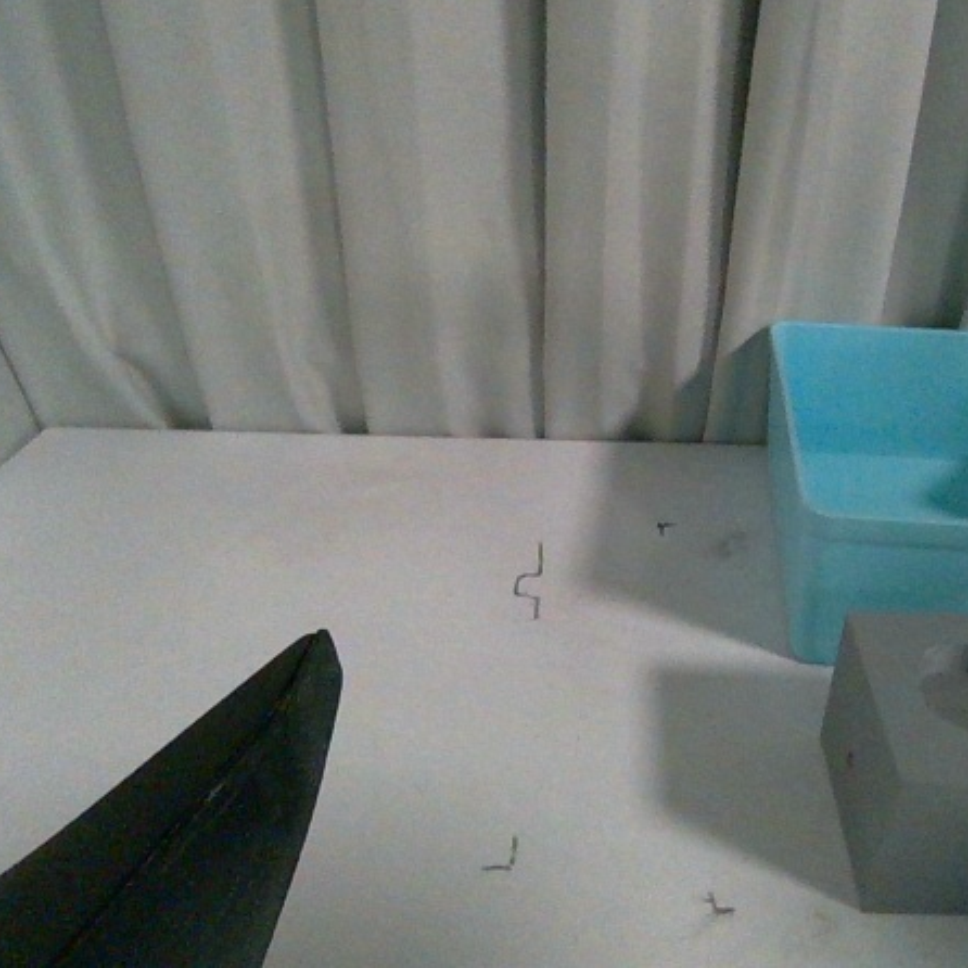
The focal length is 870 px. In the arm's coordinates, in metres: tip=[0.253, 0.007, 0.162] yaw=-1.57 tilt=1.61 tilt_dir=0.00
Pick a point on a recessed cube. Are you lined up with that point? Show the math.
Recessed cube: at (953, 854)
Where the gripper would land, going straight down: below the image
Offset right in the image ≈ 0.135 m
Offset up in the image ≈ 0.137 m
Image right, in the arm's axes = (cos(yaw), sin(yaw)) = (cos(-1.57), sin(-1.57)) = (0.001, -1.000)
Image up, in the arm's axes = (-sin(yaw), cos(yaw)) = (1.000, 0.001)
Move = offset right × image right + offset up × image up = 0.135 × (0.001, -1.000) + 0.137 × (1.000, 0.001) = (0.137, -0.135) m
New position = tip + move = (0.253, 0.007) + (0.137, -0.135) = (0.390, -0.128) m
Distance to move = √(0.137² + (-0.135)²) = 0.192 m
Lined up (within 0.02 m)? 0.192 ≥ 0.02, so no
